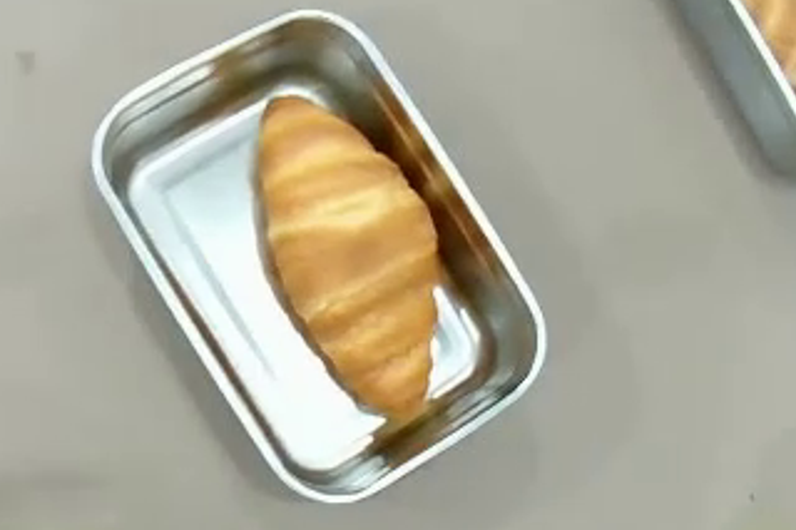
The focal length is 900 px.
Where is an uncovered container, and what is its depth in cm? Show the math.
Position in the image: (175, 145)
Opposite edges: (199, 55), (442, 450)
Apparent size = sqrt((442 - 199)**2 + (450 - 55)**2) = 464 px
True size ~ 19.0 cm
Distance from the camera = focal length * true size / apparent size = 900 * 19.0 / 464 = 36.9 cm
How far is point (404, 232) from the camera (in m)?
0.362
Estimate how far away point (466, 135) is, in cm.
41.5
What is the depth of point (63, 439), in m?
0.385
